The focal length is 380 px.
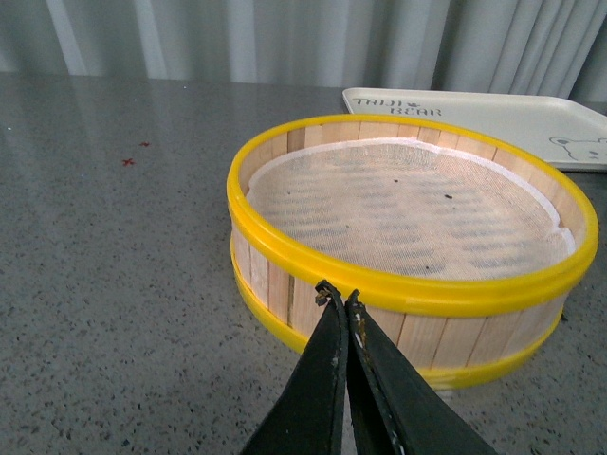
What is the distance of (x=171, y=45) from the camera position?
0.63 m

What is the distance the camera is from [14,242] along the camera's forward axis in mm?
266

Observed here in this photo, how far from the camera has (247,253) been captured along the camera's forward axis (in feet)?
0.66

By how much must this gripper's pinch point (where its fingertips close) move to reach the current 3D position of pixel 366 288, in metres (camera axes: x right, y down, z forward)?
(0.017, 0.002, 0.055)

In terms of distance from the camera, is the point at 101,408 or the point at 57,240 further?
the point at 57,240

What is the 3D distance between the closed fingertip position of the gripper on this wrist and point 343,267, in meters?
0.06

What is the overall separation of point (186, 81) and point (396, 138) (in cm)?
47.5

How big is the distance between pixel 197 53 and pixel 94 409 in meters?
0.64

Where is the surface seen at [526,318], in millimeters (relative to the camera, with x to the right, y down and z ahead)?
(101, 38, 169)

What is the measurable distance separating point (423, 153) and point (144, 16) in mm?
531

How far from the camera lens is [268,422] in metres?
0.06

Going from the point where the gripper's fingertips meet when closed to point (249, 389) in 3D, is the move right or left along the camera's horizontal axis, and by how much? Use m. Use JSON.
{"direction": "left", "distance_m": 0.035}

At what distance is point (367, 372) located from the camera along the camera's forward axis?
7.3cm

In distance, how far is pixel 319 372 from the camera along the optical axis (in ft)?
0.23

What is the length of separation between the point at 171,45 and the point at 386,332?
25.24 inches

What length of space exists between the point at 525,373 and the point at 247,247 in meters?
0.16

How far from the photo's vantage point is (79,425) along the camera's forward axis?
0.535 feet

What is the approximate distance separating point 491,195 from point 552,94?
0.54 m

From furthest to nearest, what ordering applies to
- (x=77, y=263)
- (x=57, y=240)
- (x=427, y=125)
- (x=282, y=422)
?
(x=427, y=125), (x=57, y=240), (x=77, y=263), (x=282, y=422)

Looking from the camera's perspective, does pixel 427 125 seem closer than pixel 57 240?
No

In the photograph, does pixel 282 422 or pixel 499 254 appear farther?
pixel 499 254

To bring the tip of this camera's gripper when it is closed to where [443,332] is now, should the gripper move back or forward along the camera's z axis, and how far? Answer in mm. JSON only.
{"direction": "forward", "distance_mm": 62}

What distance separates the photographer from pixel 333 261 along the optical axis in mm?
162

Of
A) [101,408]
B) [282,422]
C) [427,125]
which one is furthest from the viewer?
[427,125]

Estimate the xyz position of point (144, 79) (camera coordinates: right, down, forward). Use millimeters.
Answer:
(-282, -273, 667)

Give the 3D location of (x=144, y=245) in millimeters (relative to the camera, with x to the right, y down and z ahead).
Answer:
(-113, 9, 270)

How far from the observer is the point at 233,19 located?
0.61 meters
